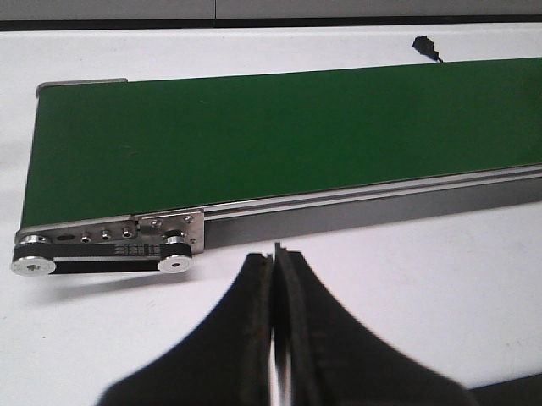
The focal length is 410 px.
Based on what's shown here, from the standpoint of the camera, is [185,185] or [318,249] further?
[318,249]

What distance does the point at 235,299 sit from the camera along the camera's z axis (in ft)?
0.298

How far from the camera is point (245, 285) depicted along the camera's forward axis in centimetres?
9.9

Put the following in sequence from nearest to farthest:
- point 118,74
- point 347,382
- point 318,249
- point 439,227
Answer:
1. point 347,382
2. point 318,249
3. point 439,227
4. point 118,74

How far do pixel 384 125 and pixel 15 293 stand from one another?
350 mm

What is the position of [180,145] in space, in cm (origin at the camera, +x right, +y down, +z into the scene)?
(-7.8, -3.3, 35.7)

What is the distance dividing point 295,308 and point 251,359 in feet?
0.071

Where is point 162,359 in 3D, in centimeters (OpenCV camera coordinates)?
(-1.7, 2.8, 6.6)

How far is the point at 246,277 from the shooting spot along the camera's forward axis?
0.104 m

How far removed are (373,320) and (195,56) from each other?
0.383 m

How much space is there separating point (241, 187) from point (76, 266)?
136 mm

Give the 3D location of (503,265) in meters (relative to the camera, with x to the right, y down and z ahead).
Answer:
(0.222, 0.078, 0.401)

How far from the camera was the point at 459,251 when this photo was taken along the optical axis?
40.5 centimetres

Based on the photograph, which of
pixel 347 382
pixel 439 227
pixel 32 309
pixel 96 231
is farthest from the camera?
pixel 439 227

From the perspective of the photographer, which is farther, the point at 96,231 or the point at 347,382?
the point at 96,231

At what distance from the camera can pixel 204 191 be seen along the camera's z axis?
13.03 inches

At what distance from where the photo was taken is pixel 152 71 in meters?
0.511

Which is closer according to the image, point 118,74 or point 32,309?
point 32,309

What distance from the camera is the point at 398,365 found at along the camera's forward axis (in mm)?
65

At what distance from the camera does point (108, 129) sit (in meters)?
0.359

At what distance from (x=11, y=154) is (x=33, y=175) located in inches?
4.76

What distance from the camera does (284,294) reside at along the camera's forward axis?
10.1 cm

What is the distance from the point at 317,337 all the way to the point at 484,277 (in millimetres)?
374
